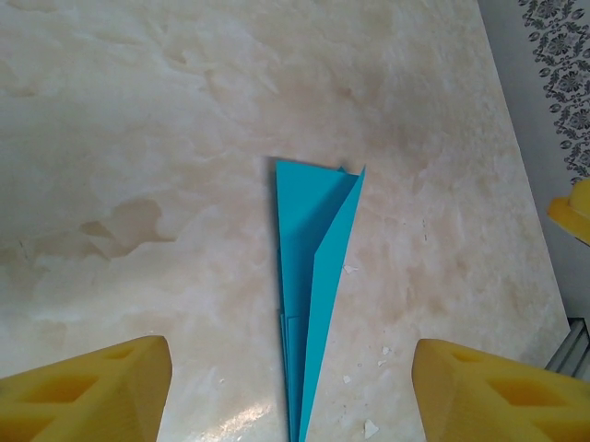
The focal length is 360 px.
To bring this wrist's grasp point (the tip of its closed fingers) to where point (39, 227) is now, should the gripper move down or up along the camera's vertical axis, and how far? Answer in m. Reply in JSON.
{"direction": "up", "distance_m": 0.033}

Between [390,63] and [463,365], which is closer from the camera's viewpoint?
[463,365]

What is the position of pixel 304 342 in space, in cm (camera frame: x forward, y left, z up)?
(22.4, -1.0, -7.3)

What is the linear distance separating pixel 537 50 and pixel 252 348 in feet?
2.119

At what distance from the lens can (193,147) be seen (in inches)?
8.46

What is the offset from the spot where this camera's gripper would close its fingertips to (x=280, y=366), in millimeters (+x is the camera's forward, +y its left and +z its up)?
(130, 6, -54)

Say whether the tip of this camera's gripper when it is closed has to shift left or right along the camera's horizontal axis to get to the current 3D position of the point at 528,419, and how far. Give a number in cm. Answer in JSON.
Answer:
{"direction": "right", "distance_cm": 3.8}

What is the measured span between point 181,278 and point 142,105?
98 mm

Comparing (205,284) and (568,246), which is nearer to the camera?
(205,284)

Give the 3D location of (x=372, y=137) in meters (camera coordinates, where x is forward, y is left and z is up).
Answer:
(0.327, -0.076, 0.078)

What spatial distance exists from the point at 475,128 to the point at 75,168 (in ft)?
1.522

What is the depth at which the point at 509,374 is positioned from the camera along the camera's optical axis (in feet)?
0.237

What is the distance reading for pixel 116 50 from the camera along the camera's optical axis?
19.7 centimetres

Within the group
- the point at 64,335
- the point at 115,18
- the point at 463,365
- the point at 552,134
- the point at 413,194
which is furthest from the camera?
the point at 552,134

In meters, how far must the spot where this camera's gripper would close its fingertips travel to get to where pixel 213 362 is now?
0.121

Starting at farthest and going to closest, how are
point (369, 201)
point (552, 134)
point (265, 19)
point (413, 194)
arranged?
point (552, 134) → point (413, 194) → point (369, 201) → point (265, 19)

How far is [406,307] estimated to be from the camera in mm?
312

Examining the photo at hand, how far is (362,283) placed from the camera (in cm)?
28.3

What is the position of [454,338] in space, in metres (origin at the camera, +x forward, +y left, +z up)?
(0.348, -0.161, -0.111)

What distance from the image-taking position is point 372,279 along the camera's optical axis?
0.956ft

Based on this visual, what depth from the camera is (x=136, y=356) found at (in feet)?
0.258

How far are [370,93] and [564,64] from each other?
42.0 cm

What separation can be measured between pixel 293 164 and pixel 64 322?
15.9 cm

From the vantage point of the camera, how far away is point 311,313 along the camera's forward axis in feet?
0.718

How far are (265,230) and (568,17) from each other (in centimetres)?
61.0

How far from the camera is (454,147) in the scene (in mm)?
421

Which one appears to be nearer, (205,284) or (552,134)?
(205,284)
